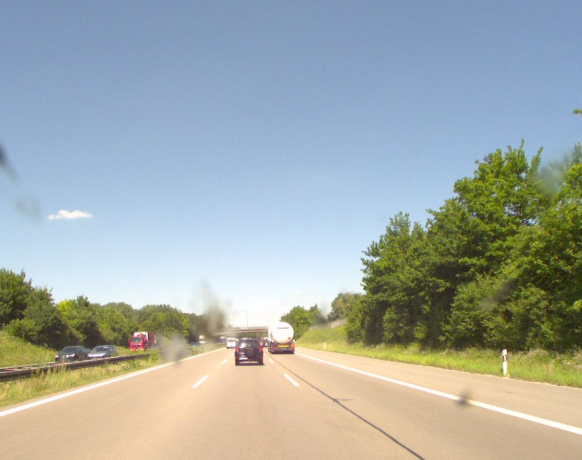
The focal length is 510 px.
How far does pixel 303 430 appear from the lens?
319 inches

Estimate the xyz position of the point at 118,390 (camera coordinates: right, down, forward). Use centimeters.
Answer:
(-554, 499, 1502)

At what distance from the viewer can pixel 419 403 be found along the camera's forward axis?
38.4 feet

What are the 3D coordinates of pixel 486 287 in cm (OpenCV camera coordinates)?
(1118, 354, 3080)

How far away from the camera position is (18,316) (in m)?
71.5

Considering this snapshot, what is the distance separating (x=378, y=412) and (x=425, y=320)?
3380 centimetres

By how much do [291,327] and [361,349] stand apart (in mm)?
8014

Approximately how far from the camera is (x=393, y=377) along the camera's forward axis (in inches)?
764

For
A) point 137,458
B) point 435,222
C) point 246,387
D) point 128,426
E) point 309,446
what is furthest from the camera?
point 435,222

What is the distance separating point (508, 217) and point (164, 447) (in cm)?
2962

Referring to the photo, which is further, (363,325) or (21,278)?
(21,278)

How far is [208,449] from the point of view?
6.53 m

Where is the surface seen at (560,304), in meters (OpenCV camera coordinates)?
(12.04, 3.48, 24.12)

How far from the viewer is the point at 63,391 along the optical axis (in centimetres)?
1494

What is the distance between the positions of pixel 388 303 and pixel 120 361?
102 ft

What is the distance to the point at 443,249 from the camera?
35387 millimetres

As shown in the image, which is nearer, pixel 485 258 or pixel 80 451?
pixel 80 451

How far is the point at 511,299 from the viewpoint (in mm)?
29661

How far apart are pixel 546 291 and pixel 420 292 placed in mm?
15836

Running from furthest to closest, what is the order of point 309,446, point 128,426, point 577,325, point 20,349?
point 20,349, point 577,325, point 128,426, point 309,446

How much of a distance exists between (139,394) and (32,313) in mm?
66724

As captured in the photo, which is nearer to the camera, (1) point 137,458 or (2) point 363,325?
(1) point 137,458

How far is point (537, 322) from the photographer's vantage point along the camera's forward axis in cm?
2567
